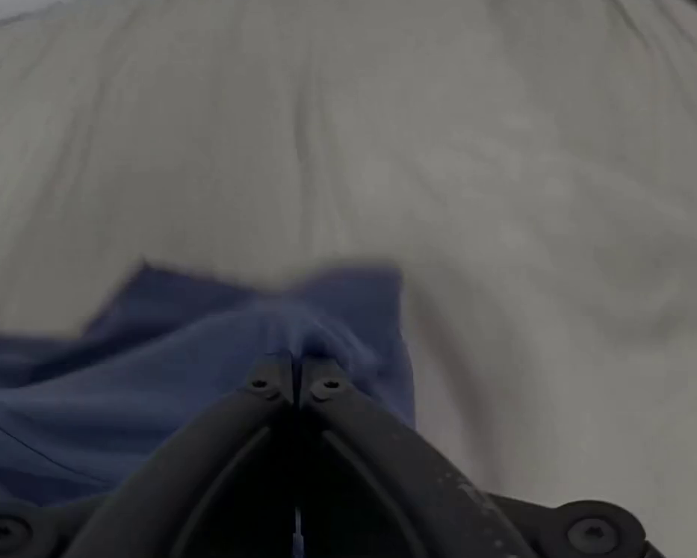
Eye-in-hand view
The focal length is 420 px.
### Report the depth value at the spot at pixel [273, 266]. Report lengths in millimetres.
about 260mm

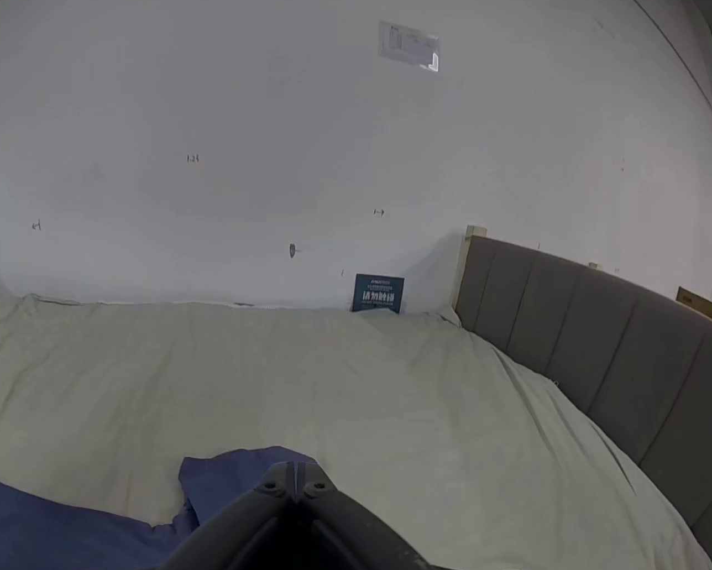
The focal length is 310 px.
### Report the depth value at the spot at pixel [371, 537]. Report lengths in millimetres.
about 58mm

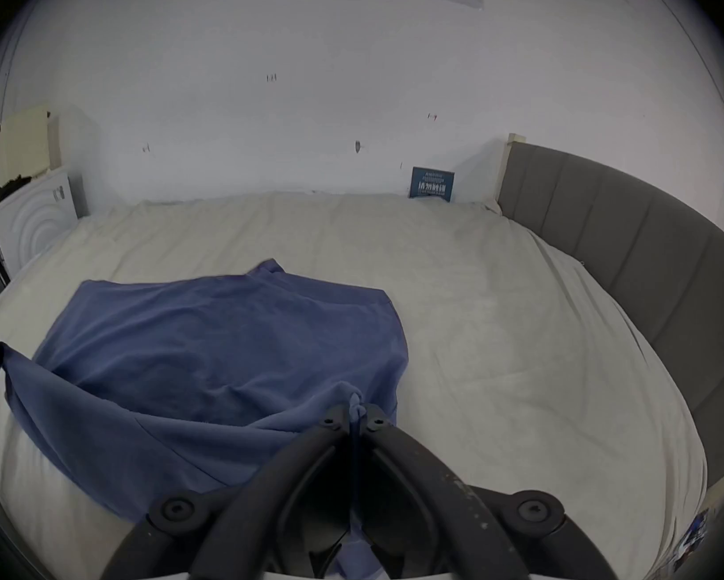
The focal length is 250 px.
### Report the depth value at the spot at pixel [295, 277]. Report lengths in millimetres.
about 364mm

